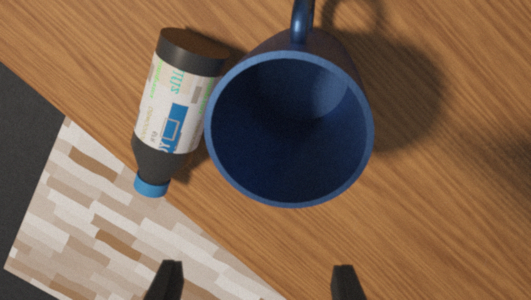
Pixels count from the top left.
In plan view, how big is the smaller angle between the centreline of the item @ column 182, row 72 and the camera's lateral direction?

68 deg.

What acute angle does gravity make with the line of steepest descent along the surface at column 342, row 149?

2 deg.

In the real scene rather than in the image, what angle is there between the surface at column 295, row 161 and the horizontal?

87 deg.

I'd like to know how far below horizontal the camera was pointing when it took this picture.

64 deg.

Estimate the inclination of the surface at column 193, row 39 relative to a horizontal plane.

90 deg.

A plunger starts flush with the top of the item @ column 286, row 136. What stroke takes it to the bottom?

0.121 m.

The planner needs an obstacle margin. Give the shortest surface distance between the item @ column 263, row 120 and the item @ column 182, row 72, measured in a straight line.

0.015 m.

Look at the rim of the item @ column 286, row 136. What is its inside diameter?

0.085 m.

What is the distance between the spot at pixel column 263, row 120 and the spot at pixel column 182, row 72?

0.072 m.

